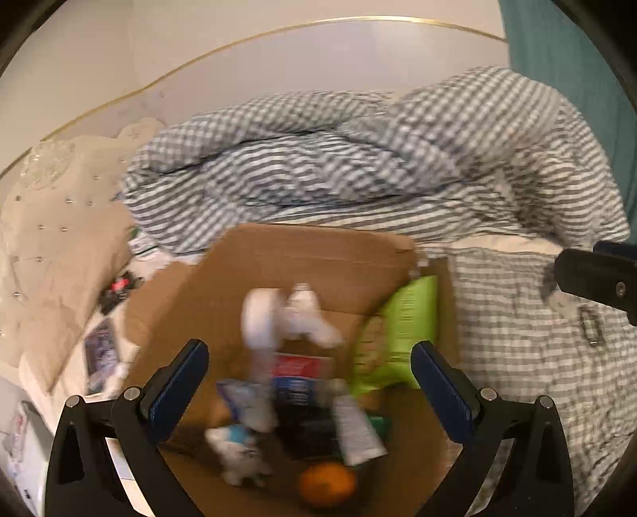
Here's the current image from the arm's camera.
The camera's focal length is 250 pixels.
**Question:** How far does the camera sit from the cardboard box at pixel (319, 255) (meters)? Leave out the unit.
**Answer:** 0.286

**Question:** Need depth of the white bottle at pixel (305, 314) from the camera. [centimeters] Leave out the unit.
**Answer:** 30.4

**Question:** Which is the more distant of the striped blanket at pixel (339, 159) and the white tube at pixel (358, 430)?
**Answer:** striped blanket

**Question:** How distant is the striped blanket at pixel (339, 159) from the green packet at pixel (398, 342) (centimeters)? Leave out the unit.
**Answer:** 29.4

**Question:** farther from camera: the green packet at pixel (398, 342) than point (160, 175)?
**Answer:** no

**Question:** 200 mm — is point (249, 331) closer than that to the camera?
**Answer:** no

